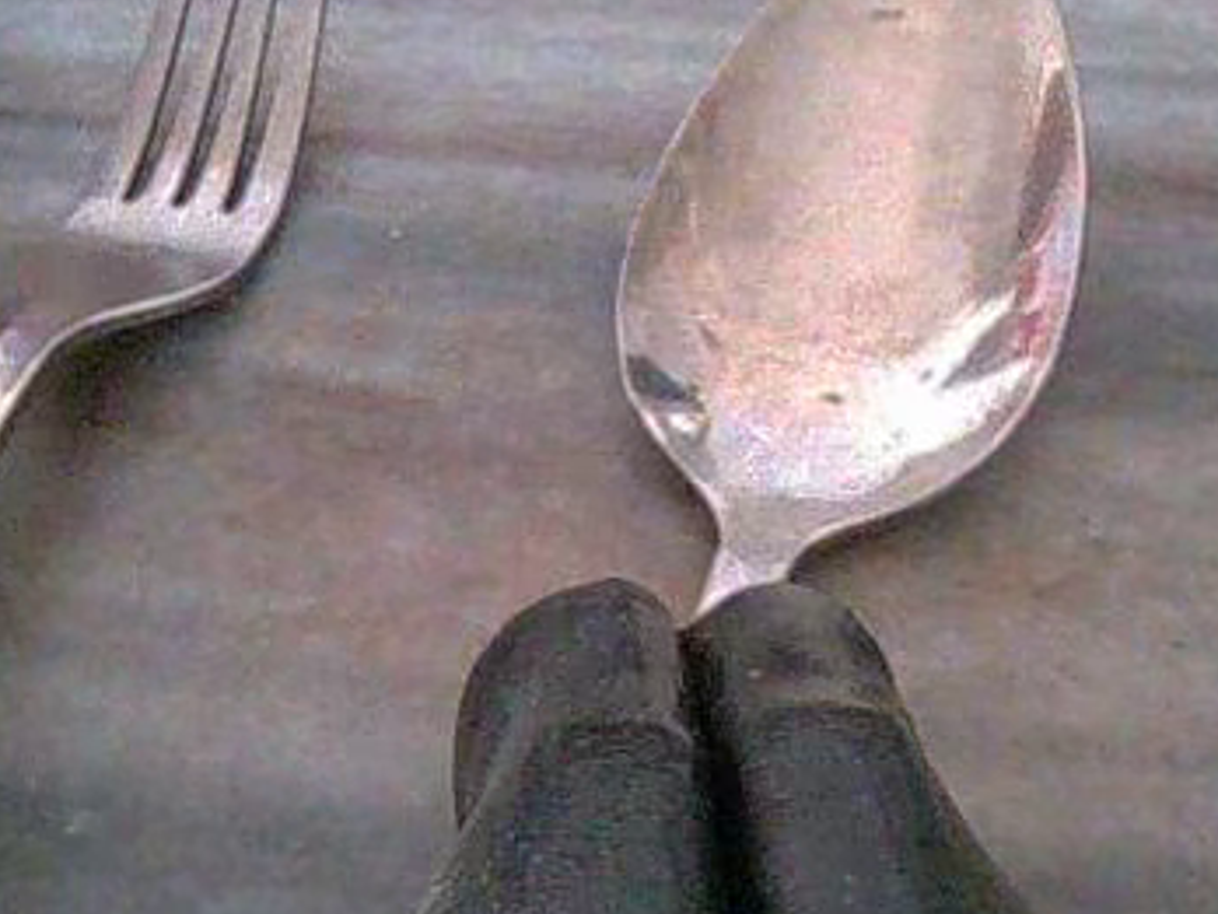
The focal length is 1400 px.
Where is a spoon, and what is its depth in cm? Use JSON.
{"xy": [859, 211], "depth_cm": 13.1}
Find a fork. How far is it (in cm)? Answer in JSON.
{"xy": [120, 281], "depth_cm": 13.2}
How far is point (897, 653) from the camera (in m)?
0.10
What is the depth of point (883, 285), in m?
0.13
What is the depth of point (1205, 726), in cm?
10.0
